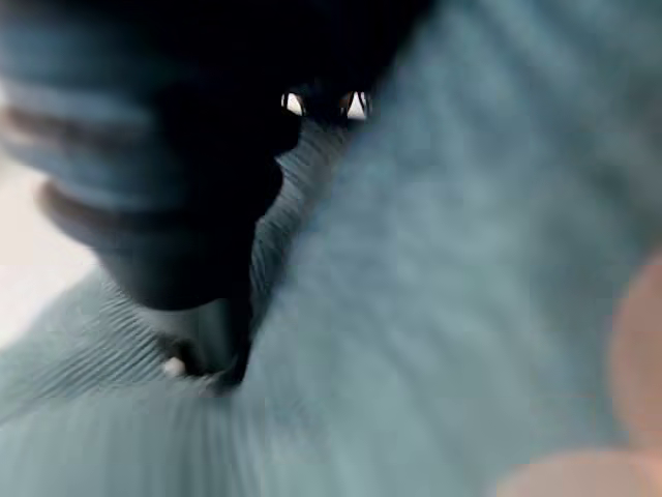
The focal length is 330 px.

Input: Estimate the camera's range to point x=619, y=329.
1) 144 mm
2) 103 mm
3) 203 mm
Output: 2)
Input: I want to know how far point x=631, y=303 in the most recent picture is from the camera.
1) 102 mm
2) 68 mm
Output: 1)
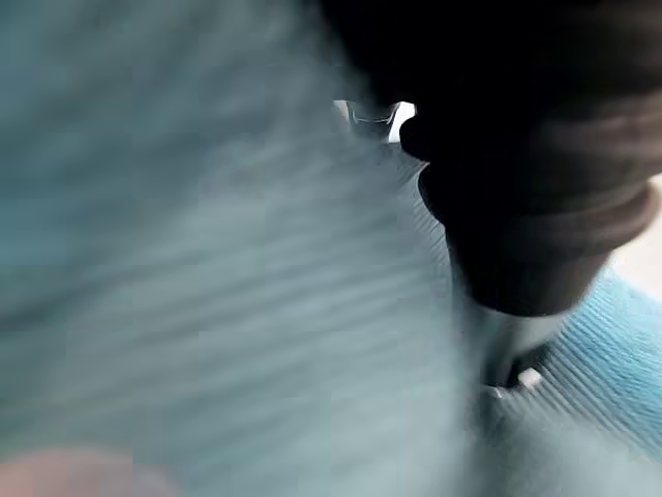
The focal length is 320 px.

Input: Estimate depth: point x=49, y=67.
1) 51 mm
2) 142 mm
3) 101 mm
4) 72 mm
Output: 3)
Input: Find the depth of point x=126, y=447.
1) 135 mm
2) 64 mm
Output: 1)
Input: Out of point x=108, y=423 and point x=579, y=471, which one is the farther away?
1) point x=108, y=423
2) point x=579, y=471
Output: 1)
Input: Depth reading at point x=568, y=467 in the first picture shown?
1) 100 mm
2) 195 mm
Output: 1)
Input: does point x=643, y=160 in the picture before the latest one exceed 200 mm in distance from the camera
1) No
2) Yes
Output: 1)
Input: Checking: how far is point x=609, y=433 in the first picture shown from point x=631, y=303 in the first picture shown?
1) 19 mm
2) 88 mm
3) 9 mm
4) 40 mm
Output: 4)
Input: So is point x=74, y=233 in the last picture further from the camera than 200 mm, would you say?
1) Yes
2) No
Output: 2)
